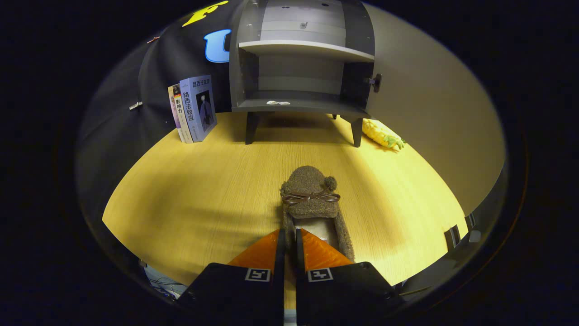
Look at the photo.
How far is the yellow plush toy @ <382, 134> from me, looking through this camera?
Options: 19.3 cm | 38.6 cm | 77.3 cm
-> 38.6 cm
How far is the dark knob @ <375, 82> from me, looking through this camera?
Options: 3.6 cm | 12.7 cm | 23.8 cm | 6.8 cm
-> 23.8 cm
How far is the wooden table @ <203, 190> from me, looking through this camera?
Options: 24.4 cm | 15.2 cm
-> 24.4 cm
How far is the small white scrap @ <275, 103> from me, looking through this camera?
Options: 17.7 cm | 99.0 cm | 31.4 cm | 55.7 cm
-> 31.4 cm
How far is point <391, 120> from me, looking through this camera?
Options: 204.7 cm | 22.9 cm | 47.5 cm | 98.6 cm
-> 22.9 cm
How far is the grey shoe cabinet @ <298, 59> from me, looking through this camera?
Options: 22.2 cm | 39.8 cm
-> 39.8 cm
